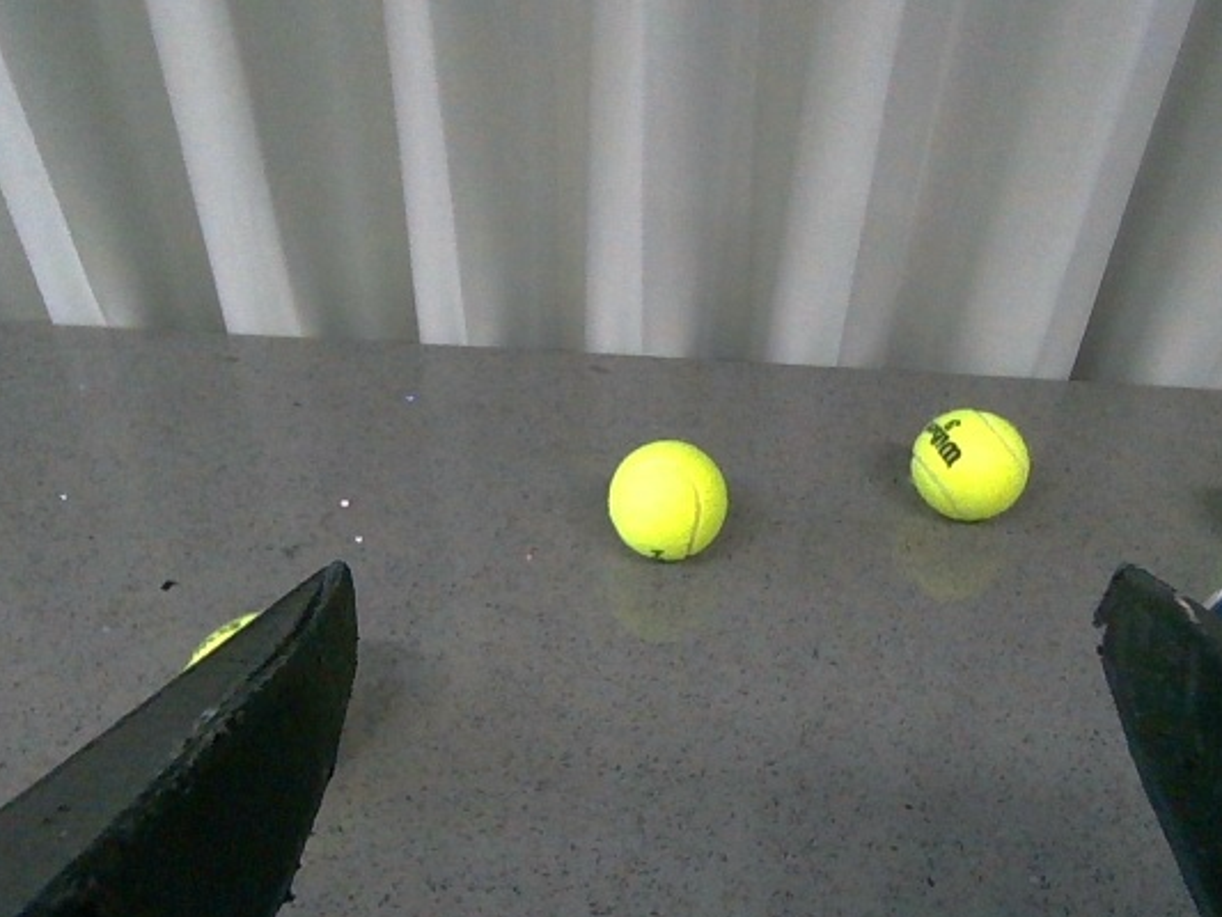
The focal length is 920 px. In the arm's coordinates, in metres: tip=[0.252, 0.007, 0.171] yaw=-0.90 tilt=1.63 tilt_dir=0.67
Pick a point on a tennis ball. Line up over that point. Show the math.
Tennis ball: pixel (668, 489)
Going straight down, the gripper lands: below the image
Gap right in the image ≈ 0.014 m
Gap up in the image ≈ 0.345 m
Image right, in the arm's axes = (cos(yaw), sin(yaw)) = (cos(-0.90), sin(-0.90)) = (0.622, -0.783)
Image up, in the arm's axes = (-sin(yaw), cos(yaw)) = (0.783, 0.622)
Move = gap right × image right + gap up × image up = 0.014 × (0.622, -0.783) + 0.345 × (0.783, 0.622) = (0.279, 0.204) m
Target = tip + move = (0.252, 0.007) + (0.279, 0.204) = (0.531, 0.211) m
Distance to move = √(0.279² + 0.204²) = 0.346 m
Lined up before the move (within 0.02 m)? 0.346 ≥ 0.02, so no
